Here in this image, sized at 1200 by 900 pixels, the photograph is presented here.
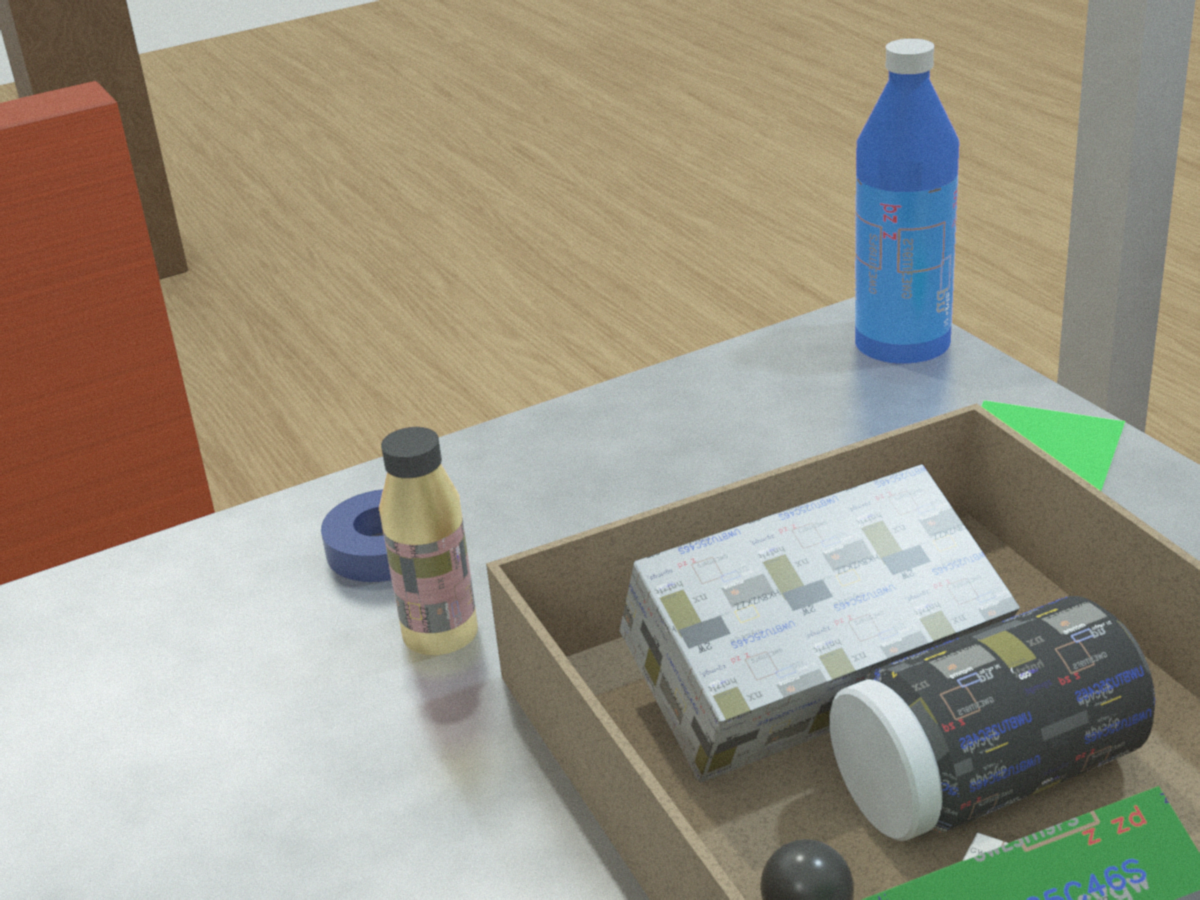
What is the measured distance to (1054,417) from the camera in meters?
1.044

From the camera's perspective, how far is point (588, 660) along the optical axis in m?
0.870

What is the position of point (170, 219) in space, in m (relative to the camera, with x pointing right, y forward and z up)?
(-0.917, 3.487, 0.492)

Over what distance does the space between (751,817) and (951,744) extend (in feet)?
0.362

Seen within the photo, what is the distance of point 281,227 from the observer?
373.2 cm

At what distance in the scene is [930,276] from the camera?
1089mm

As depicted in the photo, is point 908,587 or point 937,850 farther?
point 908,587

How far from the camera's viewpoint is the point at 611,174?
3.853 metres

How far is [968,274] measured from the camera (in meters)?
3.268

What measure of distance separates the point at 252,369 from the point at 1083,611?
8.441 feet

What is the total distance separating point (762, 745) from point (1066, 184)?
120.81 inches

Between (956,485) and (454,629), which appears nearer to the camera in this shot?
(454,629)

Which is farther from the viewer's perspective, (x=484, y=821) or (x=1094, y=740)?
(x=484, y=821)

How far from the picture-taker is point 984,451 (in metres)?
0.923

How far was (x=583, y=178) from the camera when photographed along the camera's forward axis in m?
3.845

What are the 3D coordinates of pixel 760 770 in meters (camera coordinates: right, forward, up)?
(0.077, 0.789, -0.155)

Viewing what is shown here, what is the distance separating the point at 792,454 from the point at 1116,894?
1.615ft

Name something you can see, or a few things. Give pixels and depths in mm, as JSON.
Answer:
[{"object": "bottle", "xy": [426, 545], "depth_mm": 850}]
